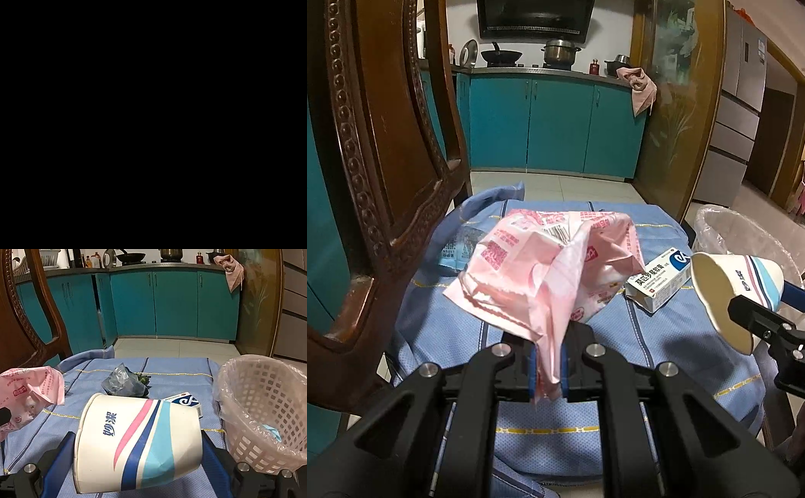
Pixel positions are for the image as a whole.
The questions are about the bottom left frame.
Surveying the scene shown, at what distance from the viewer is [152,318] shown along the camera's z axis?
165.8cm

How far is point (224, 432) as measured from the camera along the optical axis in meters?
0.236

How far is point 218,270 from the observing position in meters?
1.274

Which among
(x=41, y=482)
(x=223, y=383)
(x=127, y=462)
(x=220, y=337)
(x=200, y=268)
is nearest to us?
(x=41, y=482)

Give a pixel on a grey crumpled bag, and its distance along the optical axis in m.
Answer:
[123,383], 0.289 m

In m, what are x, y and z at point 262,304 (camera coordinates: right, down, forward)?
(0.792, -0.508, 0.963)

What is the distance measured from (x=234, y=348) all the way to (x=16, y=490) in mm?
1807

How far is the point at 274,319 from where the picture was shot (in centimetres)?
81.5

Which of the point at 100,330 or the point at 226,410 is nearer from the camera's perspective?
the point at 226,410

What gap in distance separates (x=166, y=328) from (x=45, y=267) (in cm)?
125.3

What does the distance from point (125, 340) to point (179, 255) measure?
1119 mm

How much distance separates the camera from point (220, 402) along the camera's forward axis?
0.819 ft

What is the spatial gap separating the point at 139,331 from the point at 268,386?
154.2 cm

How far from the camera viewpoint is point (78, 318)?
1.053 meters

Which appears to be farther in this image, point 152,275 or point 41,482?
point 152,275

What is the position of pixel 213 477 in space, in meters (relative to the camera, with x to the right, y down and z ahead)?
(0.035, 0.057, 0.077)

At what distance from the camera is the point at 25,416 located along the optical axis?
0.485 ft

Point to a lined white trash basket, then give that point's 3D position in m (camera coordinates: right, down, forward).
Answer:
(274, 413), at (0.332, 0.098, 0.362)

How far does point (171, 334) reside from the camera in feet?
5.632
